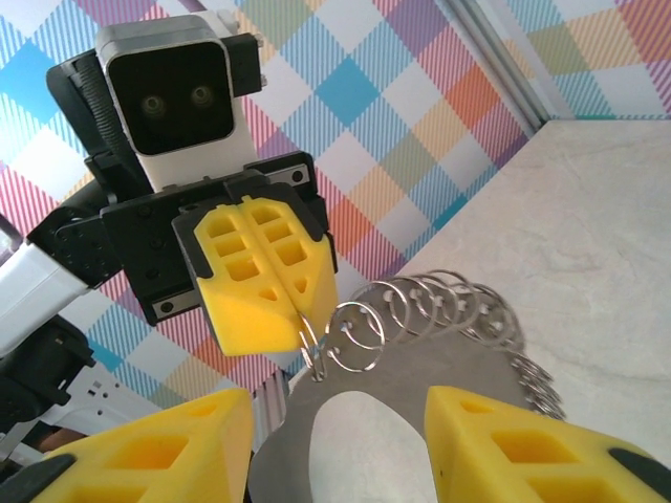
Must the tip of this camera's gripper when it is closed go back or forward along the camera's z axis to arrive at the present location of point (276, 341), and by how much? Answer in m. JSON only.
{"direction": "forward", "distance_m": 0.047}

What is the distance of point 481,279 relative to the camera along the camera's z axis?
0.608m

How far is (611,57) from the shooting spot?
577 millimetres

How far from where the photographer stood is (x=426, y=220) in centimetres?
84.3

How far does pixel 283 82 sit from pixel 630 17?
495 millimetres

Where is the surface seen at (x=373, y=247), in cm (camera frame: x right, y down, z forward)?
(8.7, -1.0, 83.4)

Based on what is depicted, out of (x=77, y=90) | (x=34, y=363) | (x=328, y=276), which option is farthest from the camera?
(x=34, y=363)

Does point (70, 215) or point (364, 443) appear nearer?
point (70, 215)

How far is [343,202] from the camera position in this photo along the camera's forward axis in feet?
2.599

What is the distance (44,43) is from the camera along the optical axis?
618 mm

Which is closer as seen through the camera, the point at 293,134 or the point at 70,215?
the point at 70,215

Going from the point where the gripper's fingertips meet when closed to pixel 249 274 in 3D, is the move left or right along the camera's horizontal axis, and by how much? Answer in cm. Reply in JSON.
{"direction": "left", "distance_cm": 3.1}

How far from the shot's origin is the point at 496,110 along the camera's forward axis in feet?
2.645

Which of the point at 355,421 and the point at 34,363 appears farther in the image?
the point at 355,421

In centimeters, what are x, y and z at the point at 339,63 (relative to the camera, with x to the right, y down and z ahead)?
(1.5, -33.1, 71.6)

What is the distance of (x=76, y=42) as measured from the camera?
0.625 metres

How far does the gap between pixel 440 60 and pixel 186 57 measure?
717 millimetres

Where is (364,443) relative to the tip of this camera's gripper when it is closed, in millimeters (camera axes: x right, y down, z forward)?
(44, 224, 463)

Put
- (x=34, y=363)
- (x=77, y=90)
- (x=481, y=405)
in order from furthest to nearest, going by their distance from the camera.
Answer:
(x=34, y=363) → (x=77, y=90) → (x=481, y=405)

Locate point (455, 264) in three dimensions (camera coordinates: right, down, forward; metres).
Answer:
(0.205, 0.019, 0.676)

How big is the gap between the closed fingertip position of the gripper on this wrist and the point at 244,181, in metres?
0.115

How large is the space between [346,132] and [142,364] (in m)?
0.593

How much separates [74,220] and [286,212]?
0.594 ft

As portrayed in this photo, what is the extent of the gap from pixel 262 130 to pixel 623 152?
0.555 m

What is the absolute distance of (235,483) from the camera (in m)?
0.079

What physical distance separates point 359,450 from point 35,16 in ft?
2.564

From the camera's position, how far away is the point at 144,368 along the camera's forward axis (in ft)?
2.636
